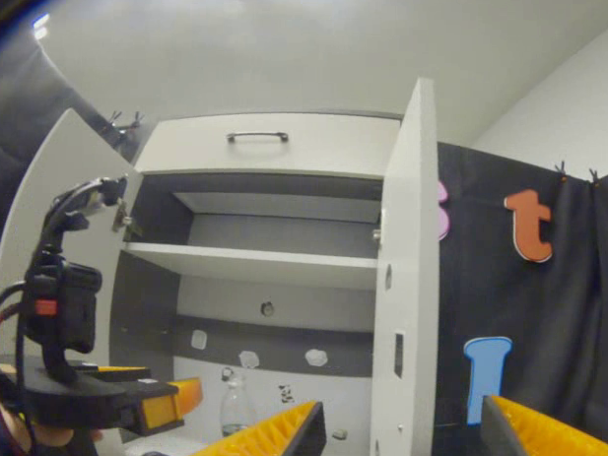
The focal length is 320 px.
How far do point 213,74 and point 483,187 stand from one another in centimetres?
191.9

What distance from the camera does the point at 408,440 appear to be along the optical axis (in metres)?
0.163

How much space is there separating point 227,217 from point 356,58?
1.527 meters

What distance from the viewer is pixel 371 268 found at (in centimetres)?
43.8

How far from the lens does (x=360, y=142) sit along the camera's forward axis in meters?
0.537

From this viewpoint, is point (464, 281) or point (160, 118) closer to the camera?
point (160, 118)

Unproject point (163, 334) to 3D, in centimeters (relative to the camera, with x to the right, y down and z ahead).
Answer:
(-35.0, 25.9, 66.3)

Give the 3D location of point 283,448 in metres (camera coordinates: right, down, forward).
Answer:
(-0.015, 0.092, 0.094)

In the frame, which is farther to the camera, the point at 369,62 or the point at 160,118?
the point at 369,62

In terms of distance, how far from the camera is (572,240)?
0.775 meters

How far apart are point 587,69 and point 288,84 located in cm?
184.7

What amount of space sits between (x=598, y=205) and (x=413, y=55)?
143.5 cm

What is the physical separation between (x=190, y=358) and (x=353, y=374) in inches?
16.47

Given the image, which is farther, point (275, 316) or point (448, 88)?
point (448, 88)

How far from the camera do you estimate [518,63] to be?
138.9 centimetres

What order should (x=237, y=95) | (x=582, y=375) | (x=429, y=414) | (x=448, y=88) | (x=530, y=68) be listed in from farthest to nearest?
(x=237, y=95), (x=448, y=88), (x=530, y=68), (x=582, y=375), (x=429, y=414)

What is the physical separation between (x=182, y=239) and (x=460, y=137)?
2378 millimetres

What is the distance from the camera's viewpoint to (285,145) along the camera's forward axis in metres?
0.545

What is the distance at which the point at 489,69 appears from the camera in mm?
1528

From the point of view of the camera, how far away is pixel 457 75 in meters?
1.662

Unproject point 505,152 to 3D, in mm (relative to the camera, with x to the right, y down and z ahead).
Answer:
(1322, -652, 1805)

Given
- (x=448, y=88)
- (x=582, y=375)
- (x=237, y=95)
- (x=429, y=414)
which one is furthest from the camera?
(x=237, y=95)

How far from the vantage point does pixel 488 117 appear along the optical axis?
6.521 ft
